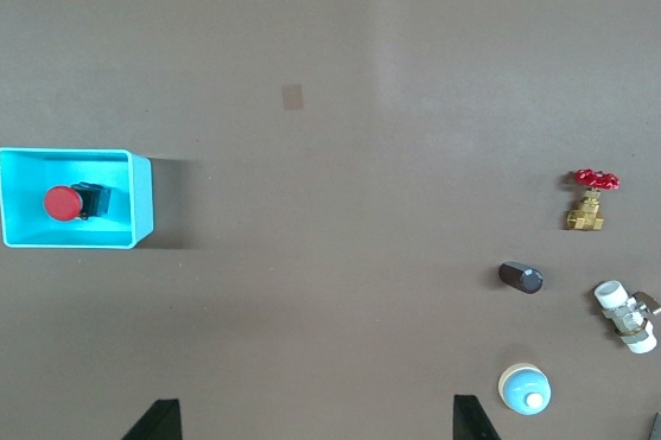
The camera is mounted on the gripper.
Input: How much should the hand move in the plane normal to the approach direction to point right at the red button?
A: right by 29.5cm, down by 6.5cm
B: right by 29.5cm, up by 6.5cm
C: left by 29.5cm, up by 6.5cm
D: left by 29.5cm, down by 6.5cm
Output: C: left by 29.5cm, up by 6.5cm
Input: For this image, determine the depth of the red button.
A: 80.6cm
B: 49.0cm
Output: B: 49.0cm
